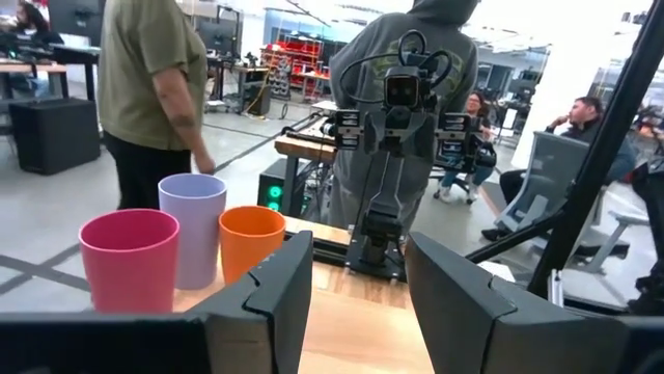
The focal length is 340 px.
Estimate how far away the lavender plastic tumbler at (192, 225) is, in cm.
42.6
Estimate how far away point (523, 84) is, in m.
4.600
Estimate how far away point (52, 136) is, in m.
2.856
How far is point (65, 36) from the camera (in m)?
3.444
